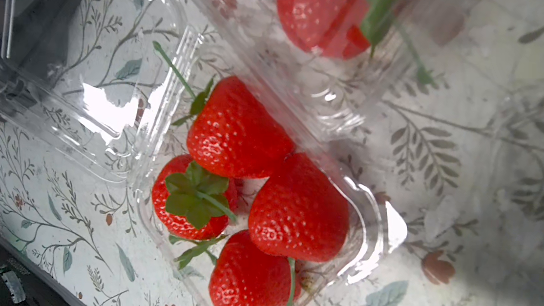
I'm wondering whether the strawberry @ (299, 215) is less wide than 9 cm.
Yes
